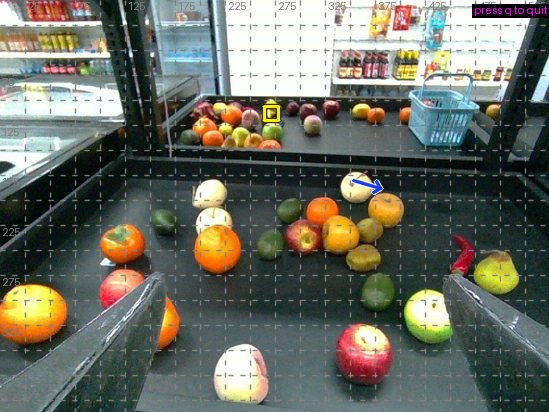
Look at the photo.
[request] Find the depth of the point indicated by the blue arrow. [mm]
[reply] approximately 1071 millimetres
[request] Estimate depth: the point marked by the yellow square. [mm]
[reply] approximately 1743 millimetres
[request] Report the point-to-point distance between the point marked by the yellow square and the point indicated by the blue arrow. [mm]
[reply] approximately 867 millimetres
